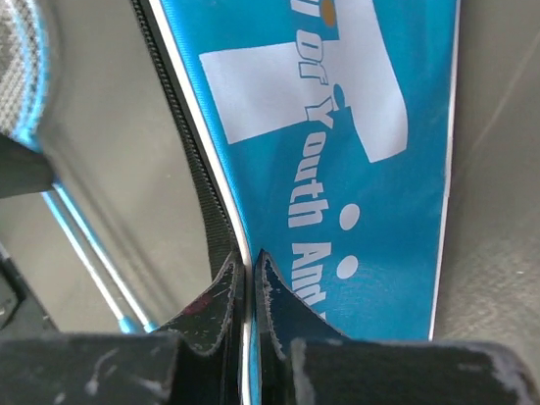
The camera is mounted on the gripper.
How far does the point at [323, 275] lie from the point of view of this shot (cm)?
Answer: 16.4 centimeters
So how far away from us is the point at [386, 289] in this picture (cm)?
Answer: 19.4 centimeters
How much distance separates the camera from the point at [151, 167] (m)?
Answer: 0.314 meters
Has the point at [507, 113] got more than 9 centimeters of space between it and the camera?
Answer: yes
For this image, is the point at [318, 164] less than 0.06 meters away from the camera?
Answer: no
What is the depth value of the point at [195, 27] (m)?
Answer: 0.113 meters
